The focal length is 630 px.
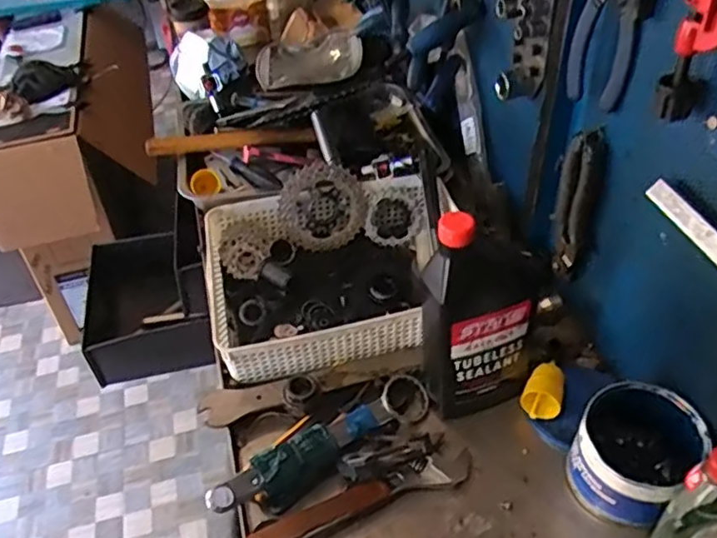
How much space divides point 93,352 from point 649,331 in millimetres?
973

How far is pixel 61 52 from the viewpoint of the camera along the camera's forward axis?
190.3cm

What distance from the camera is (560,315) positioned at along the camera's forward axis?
2.609ft

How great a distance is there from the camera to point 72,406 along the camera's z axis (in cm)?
176.0

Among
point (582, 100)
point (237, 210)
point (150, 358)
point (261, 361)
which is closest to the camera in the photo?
point (582, 100)

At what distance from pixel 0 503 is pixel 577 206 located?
1.58 m

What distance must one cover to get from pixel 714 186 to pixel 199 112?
2.335 ft

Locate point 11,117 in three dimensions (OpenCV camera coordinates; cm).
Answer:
(-89.2, -38.8, 158.2)

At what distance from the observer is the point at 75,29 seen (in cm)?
192.9

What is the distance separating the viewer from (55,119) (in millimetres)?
1546

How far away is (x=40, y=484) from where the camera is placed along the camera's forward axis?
5.208ft

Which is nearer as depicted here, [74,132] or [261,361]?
[261,361]

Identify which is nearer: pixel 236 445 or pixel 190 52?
pixel 236 445

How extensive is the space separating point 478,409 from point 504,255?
20.5 centimetres

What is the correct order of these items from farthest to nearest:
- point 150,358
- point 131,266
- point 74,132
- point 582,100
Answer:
point 74,132, point 131,266, point 150,358, point 582,100

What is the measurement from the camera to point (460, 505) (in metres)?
0.63

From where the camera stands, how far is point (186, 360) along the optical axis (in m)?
1.22

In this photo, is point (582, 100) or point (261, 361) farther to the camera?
point (261, 361)

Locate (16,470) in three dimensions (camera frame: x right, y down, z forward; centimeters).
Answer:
(-91.3, 53.7, 164.4)

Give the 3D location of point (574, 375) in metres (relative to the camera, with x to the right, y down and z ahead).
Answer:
(0.233, 0.115, 0.702)

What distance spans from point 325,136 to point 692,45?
0.54 meters

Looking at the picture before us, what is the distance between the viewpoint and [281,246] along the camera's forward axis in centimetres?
87.0

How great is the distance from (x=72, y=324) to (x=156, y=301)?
785mm
